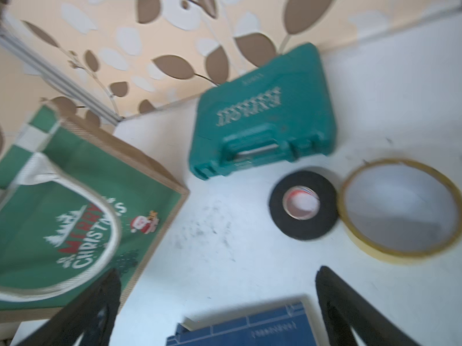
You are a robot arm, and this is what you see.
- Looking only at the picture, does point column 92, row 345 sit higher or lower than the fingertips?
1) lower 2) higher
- 1
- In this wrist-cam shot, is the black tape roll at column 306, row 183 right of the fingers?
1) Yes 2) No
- 1
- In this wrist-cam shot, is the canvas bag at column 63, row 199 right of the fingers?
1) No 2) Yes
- 1
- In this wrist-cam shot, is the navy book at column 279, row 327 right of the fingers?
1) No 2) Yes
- 2
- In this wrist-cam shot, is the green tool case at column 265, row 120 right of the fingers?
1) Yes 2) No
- 1
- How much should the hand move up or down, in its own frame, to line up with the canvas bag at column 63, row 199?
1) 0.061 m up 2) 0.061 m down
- 2
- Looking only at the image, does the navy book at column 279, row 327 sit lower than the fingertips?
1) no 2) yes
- 2
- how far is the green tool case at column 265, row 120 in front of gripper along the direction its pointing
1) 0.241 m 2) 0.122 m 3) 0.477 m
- 1
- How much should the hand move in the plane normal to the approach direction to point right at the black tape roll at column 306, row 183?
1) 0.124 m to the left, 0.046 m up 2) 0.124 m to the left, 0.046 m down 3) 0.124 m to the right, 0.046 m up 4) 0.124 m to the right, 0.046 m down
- 4
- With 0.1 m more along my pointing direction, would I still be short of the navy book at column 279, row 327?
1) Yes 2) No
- 2
